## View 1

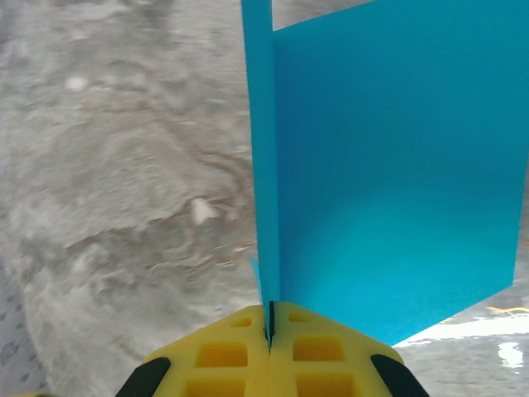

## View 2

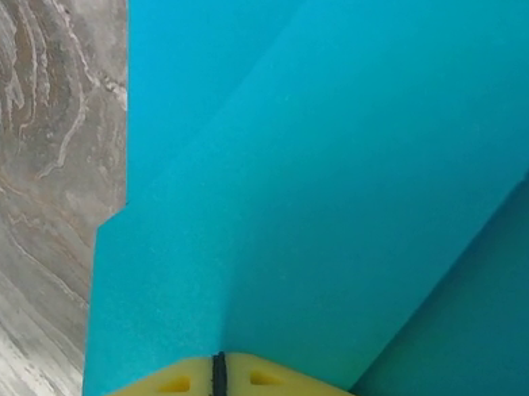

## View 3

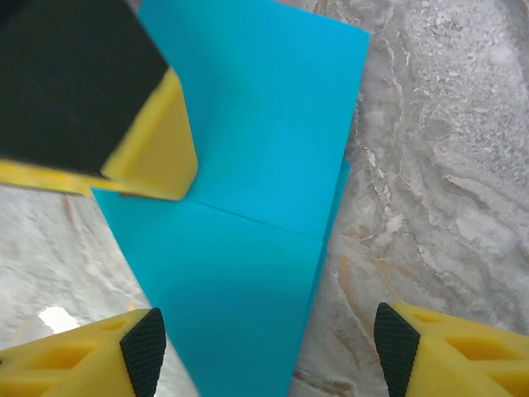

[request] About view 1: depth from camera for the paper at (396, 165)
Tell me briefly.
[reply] The camera is 13.5 centimeters from the paper at (396, 165).
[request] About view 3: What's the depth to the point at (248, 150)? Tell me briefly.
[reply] That's 13.1 centimeters.
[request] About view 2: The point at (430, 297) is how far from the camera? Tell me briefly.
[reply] The camera is 7.1 centimeters from the point at (430, 297).
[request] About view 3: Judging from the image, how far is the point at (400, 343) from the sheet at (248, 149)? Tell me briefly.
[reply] 8.6 centimeters
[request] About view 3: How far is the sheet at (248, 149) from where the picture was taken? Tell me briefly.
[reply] The depth is 13.1 centimeters.
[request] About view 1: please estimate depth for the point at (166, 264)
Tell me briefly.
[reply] The point at (166, 264) sits about 25.9 centimeters away.
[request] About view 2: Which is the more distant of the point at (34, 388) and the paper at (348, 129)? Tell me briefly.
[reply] The point at (34, 388) sits farther back.
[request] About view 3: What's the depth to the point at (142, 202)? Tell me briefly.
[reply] It's 12.1 centimeters away.
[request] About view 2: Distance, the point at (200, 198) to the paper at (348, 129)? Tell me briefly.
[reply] Straight line: 3.0 centimeters.
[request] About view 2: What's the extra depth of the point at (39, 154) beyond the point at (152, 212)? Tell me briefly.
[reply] About 2.2 centimeters.
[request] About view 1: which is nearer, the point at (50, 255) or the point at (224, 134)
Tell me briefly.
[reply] That would be the point at (224, 134).
